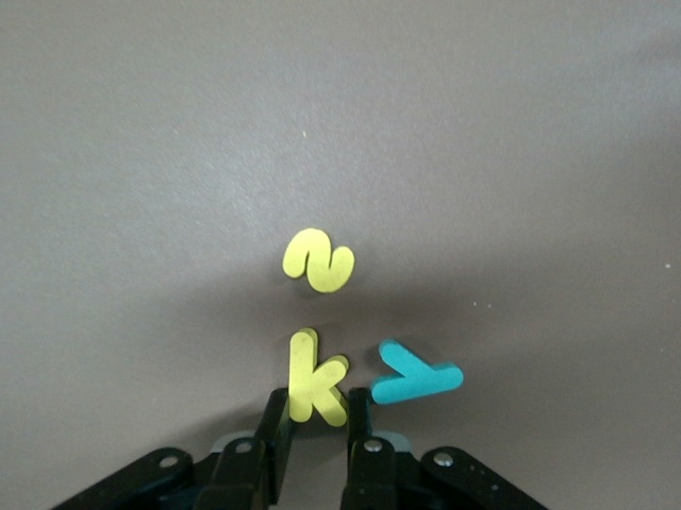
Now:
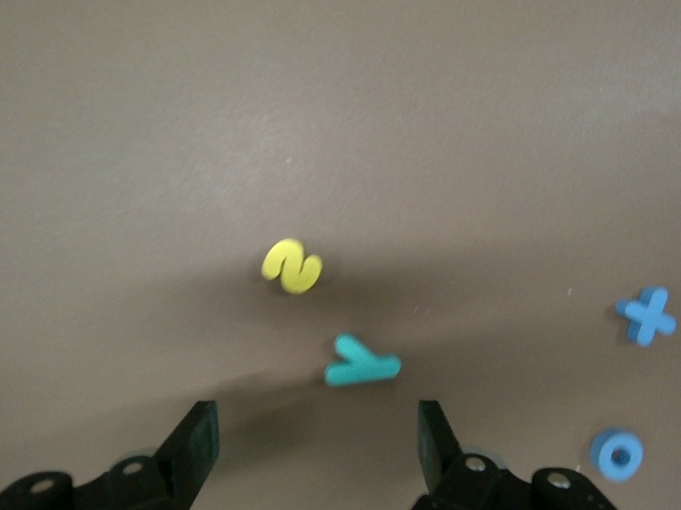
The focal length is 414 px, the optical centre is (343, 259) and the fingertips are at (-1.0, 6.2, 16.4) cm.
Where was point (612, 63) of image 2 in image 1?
out of view
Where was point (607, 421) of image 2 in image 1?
out of view
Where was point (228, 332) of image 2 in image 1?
[249, 346]
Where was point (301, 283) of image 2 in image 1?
[332, 280]
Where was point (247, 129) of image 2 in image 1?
[251, 102]
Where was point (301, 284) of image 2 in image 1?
[332, 281]
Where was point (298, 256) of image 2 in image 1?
[324, 248]
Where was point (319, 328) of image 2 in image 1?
[359, 336]
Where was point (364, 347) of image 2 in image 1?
[414, 356]
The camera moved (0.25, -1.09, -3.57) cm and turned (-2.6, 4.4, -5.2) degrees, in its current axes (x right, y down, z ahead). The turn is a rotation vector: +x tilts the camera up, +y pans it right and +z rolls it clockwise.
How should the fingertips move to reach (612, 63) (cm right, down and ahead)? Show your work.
Match in image 1: out of view, so can't triangulate
Depth by eye ~ 20.4 cm
Right of the camera ~ 13.4 cm
Down from the camera ~ -9.8 cm
Offset = (right, down, depth) - fingertips = (13.4, -9.8, 20.4) - (-1.0, 6.2, 16.4) = (14.4, -16.0, 4.0) cm
Would closing now pinch that exact spot? no
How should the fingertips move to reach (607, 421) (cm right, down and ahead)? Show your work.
Match in image 1: out of view, so can't triangulate
Depth by eye ~ 22.0 cm
Right of the camera ~ 14.2 cm
Down from the camera ~ 8.7 cm
Offset = (right, down, depth) - fingertips = (14.2, 8.7, 22.0) - (-1.0, 6.2, 16.4) = (15.2, 2.5, 5.6) cm
Would closing now pinch that exact spot? no
